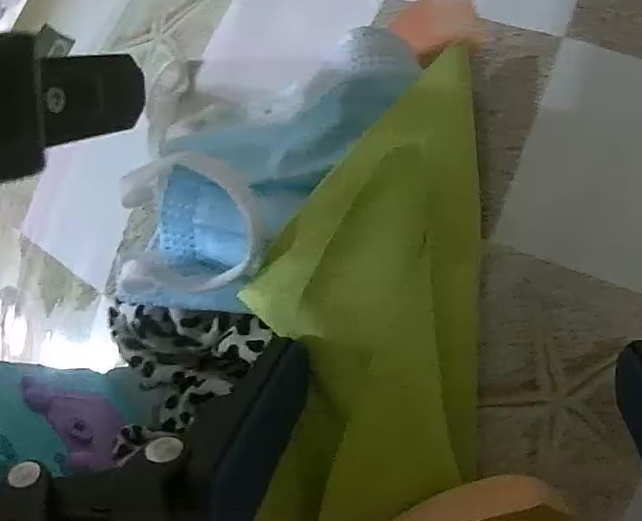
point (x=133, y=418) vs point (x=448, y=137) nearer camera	Point (x=448, y=137).
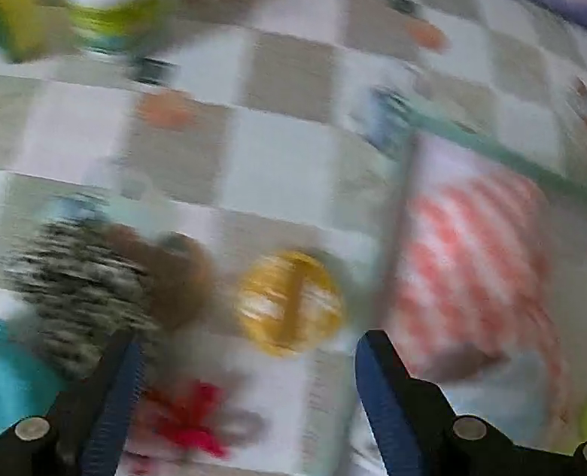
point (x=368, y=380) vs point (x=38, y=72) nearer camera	Point (x=368, y=380).
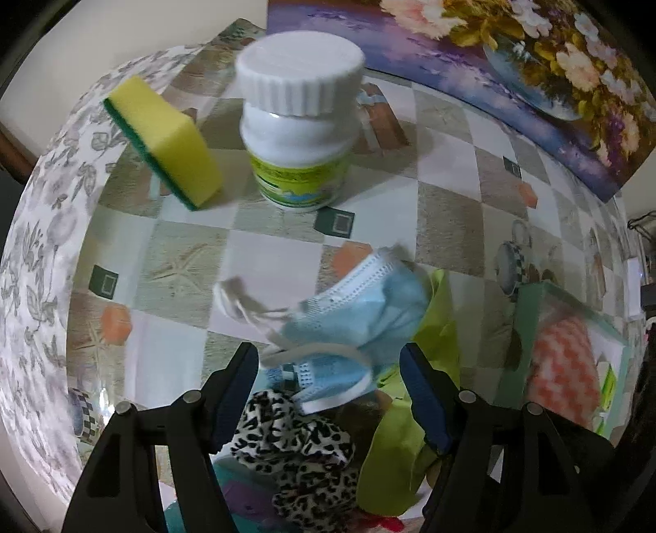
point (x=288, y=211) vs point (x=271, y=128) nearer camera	Point (x=271, y=128).
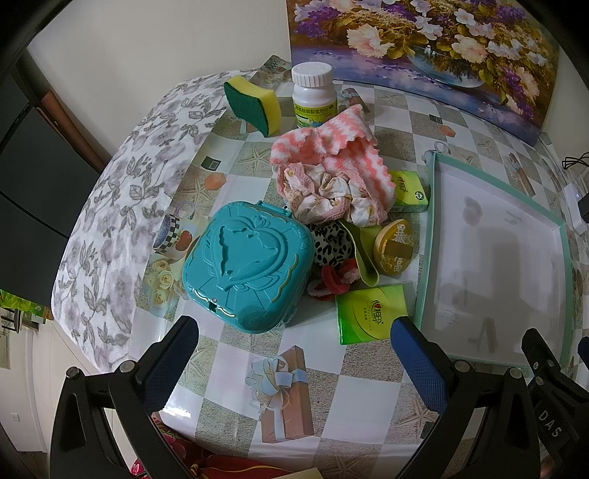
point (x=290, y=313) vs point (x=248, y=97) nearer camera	Point (x=290, y=313).
